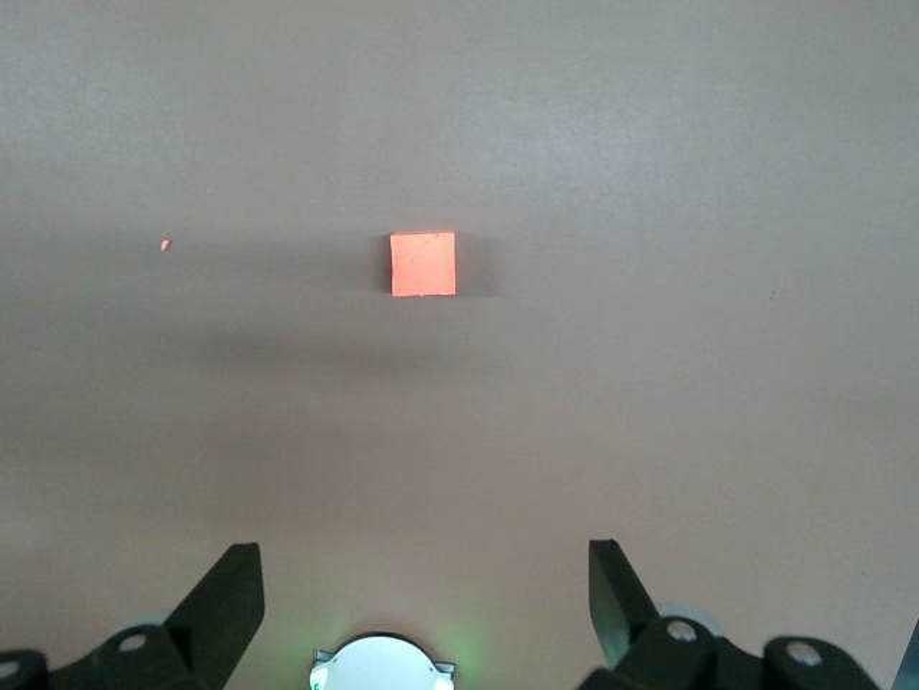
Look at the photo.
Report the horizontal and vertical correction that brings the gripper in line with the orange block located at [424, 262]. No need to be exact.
Left 0.02 metres, up 0.10 metres.
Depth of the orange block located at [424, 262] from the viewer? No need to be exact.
0.53 metres.
